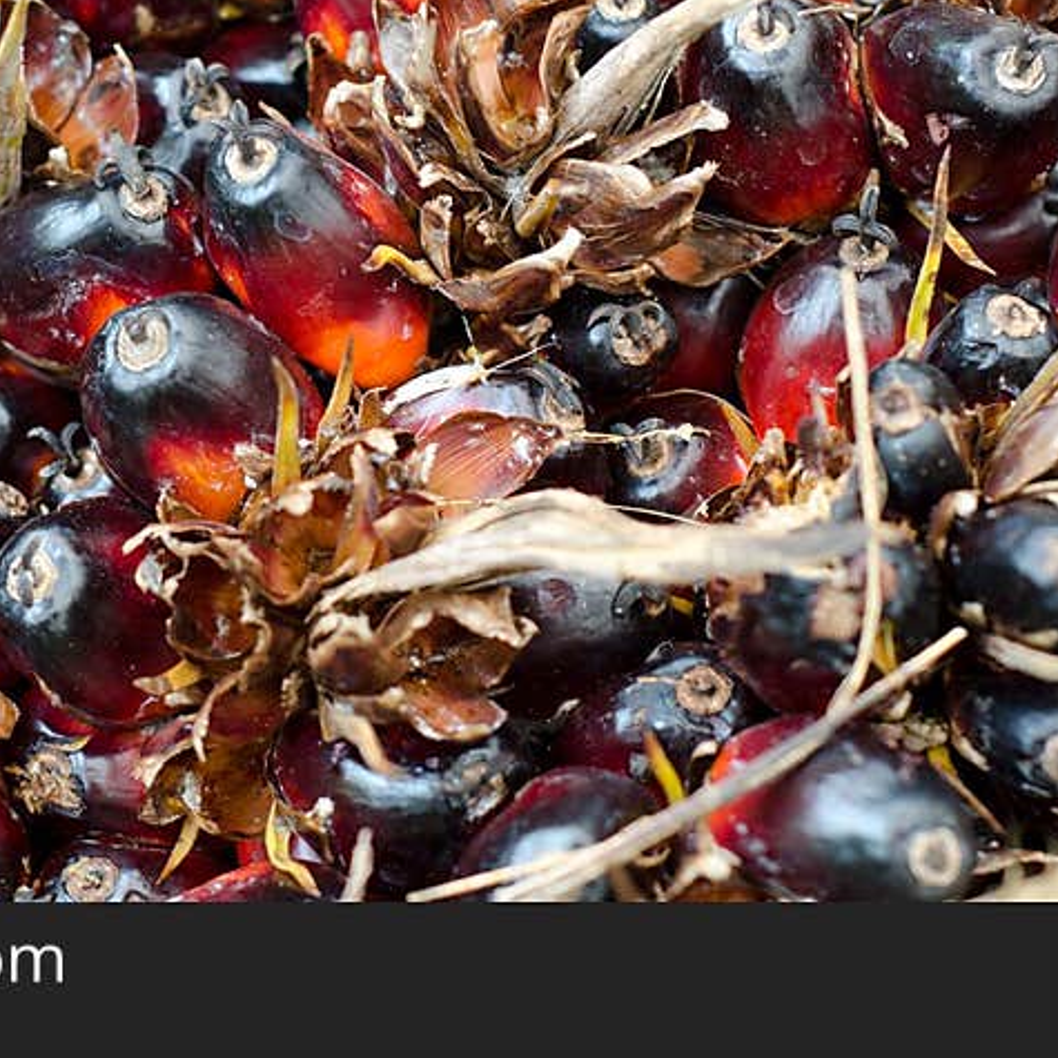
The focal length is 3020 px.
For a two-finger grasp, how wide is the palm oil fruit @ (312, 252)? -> My estimate is 2.3 centimetres.
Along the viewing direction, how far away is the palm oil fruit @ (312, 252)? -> About 37.9 centimetres.
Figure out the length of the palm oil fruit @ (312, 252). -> About 3.9 centimetres.
